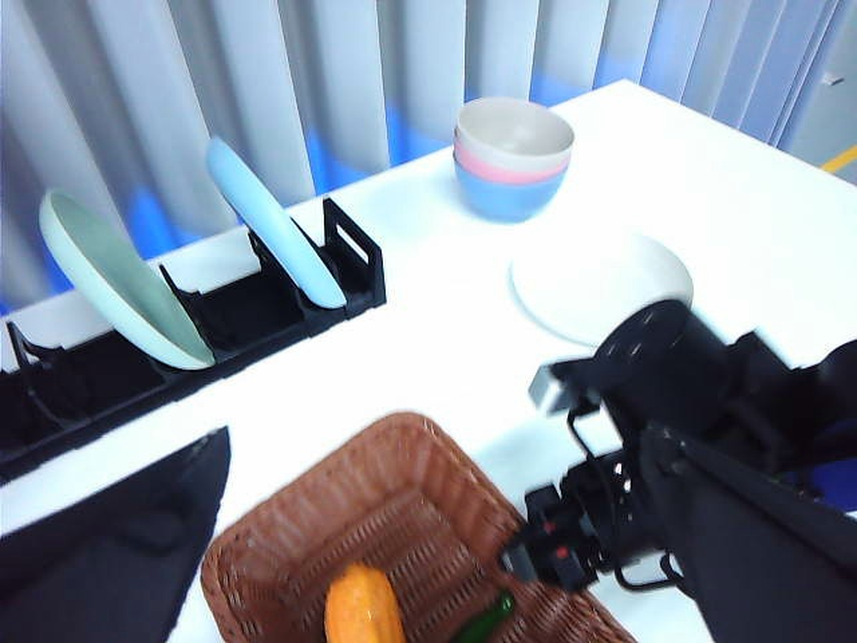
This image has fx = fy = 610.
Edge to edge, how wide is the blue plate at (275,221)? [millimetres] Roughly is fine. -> 33mm
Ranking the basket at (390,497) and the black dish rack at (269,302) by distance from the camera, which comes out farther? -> The black dish rack
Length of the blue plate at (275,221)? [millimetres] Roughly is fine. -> 194mm
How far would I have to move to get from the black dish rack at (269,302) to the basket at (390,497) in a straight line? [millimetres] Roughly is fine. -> 269mm
